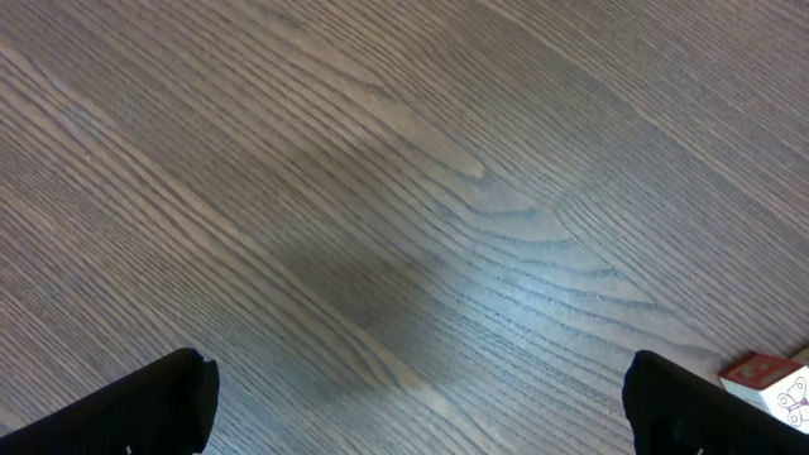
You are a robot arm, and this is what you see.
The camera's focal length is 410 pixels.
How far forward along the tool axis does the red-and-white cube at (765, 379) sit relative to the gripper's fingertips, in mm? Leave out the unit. 94
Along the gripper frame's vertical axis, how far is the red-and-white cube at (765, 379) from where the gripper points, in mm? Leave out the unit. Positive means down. 101
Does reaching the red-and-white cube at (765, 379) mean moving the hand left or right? right
